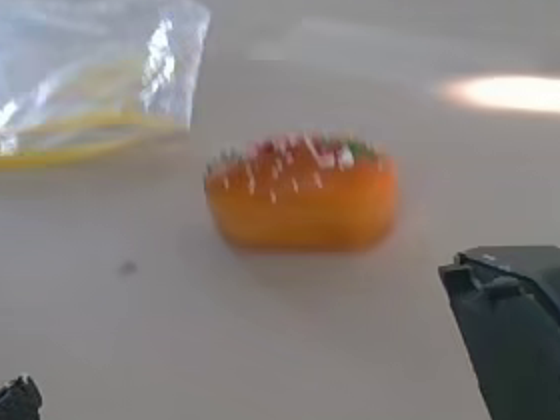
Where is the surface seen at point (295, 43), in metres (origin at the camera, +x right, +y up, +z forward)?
(0.007, 0.096, 0.475)

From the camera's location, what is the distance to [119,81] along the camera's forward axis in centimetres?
44.2

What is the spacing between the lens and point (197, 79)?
0.455m

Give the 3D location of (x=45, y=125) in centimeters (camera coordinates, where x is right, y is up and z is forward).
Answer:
(-12.6, 4.6, 41.8)

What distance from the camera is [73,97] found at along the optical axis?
1.425 feet

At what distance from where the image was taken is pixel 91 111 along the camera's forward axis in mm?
420

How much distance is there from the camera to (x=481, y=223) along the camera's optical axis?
327mm

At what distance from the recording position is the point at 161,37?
1.561 feet

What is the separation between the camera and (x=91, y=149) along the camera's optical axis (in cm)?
40.8

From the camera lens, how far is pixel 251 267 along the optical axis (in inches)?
12.57

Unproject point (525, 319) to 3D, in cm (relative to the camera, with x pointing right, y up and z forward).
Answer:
(2.3, -1.1, 7.9)

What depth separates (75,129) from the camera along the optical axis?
1.359 feet
